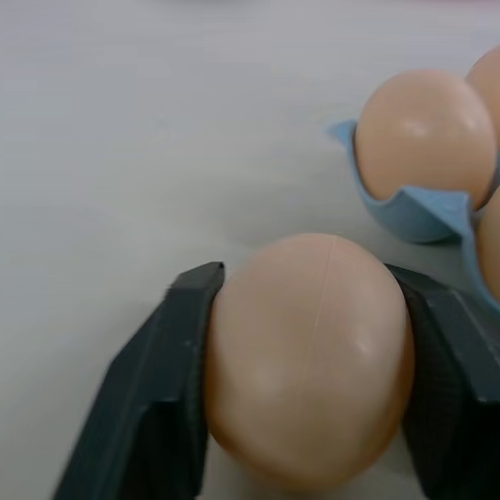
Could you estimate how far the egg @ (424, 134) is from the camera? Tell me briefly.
Seen from the camera, the egg @ (424, 134) lies at a depth of 4.0 in.
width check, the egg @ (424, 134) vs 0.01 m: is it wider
Yes.
